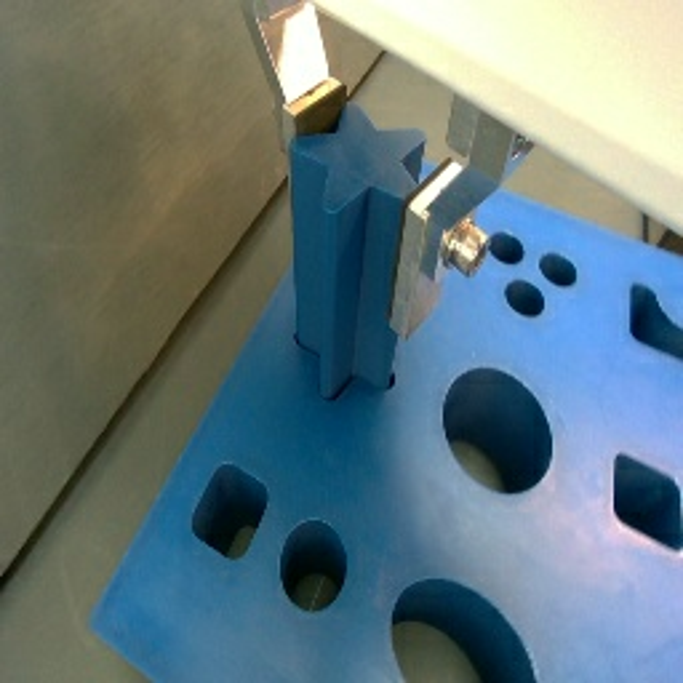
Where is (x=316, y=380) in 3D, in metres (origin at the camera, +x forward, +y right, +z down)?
(0.168, -0.007, 0.011)

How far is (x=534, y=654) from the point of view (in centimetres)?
12.4

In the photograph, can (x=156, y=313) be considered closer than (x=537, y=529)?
No

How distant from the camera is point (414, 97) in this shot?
0.393 m

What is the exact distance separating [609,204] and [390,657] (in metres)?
0.315

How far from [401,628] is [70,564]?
14.9 centimetres

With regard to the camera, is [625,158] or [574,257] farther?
[574,257]

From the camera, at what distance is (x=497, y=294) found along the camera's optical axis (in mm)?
192

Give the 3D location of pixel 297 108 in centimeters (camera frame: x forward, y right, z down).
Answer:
(12.7, -1.1, -5.4)

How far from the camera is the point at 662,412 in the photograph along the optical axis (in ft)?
0.542

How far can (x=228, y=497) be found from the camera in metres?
0.159

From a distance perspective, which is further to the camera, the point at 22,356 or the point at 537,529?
the point at 22,356

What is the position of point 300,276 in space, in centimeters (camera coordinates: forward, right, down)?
(15.0, -1.2, -1.8)

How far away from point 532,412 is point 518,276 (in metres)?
0.054

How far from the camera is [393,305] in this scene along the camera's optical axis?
13.1 centimetres

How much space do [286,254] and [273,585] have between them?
0.185 meters

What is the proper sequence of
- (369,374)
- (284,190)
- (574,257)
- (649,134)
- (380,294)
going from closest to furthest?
(649,134) → (380,294) → (369,374) → (574,257) → (284,190)

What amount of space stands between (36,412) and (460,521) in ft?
0.621

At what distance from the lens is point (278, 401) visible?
16.3 cm

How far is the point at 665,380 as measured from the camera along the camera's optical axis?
17.2cm

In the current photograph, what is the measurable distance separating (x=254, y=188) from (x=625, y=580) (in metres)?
0.260

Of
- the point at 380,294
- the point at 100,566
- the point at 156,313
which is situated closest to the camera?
the point at 380,294

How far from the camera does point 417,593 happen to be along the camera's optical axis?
139 mm
